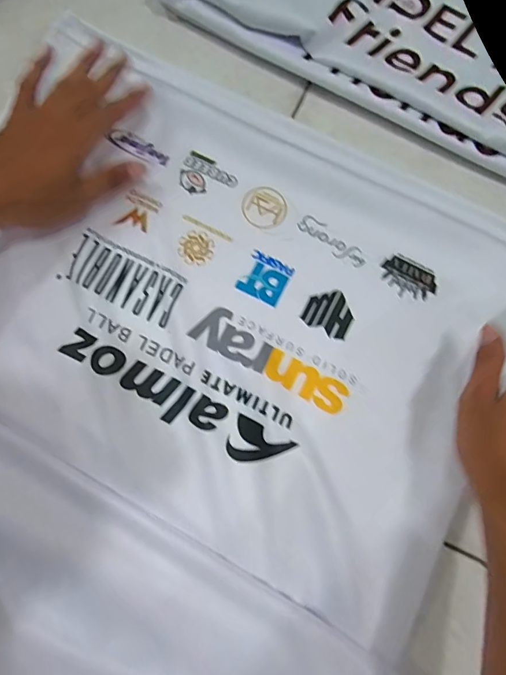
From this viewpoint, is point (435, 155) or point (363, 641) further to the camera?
point (435, 155)

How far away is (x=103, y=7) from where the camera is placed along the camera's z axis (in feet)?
1.485

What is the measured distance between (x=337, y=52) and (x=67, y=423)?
0.422 m

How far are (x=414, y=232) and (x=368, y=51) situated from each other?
183mm

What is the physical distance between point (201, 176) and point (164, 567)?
34.5 cm

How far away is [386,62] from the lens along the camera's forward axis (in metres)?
0.416

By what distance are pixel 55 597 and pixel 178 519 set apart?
4.22 inches

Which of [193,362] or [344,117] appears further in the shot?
[344,117]

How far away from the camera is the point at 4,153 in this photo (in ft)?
1.097

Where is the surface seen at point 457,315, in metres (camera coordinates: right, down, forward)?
(0.185, -0.021, 0.405)

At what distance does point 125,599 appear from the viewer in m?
0.356

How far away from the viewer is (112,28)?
0.445 m

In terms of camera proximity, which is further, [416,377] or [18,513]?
[416,377]

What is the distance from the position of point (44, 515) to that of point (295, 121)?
16.62 inches

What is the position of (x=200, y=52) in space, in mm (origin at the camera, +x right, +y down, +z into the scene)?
(-53, -287, 426)

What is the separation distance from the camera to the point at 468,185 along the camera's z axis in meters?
0.424

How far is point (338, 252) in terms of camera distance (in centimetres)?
41.1

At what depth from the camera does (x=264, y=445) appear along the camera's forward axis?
376 mm

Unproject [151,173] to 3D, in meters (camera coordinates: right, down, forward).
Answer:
(-0.098, -0.158, 0.412)

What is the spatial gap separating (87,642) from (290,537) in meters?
0.172

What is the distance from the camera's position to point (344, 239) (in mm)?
413
